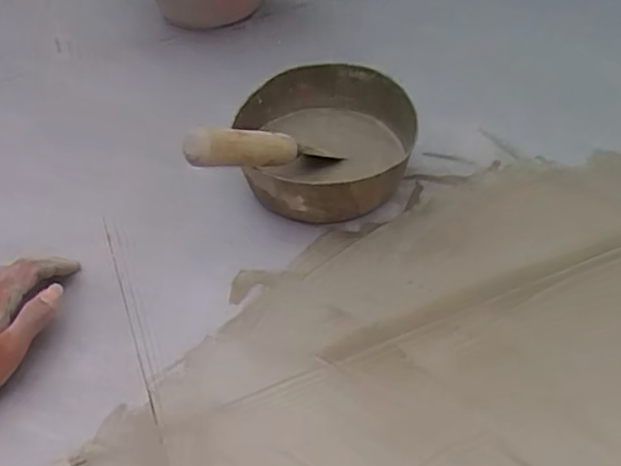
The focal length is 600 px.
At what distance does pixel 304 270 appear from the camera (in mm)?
553

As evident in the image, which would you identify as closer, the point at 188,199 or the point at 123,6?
the point at 188,199

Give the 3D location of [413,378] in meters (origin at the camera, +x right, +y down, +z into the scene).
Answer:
(0.081, 0.114, 0.470)

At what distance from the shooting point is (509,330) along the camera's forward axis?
501mm

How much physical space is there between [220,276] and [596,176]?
40.2 centimetres

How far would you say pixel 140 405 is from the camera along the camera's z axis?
0.46 meters

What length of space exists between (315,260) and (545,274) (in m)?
0.21

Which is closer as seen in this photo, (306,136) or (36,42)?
(306,136)

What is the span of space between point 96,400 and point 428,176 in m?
0.39

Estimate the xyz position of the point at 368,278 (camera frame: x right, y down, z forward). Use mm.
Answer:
(52, 41, 542)

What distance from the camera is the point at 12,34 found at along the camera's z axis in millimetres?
804

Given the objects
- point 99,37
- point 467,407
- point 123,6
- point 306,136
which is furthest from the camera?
point 99,37

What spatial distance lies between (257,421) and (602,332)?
28.6cm

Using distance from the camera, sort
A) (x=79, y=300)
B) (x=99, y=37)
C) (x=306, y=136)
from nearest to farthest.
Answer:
(x=79, y=300) → (x=306, y=136) → (x=99, y=37)

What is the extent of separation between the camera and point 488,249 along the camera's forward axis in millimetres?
562

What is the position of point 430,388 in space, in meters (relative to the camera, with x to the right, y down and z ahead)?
(0.092, 0.120, 0.465)

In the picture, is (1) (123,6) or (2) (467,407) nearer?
(2) (467,407)

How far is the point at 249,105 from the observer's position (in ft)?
2.25

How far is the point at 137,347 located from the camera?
0.50 metres

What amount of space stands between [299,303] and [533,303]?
201 mm

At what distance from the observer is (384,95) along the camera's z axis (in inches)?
27.19

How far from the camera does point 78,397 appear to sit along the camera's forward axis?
18.46 inches

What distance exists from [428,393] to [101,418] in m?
0.25
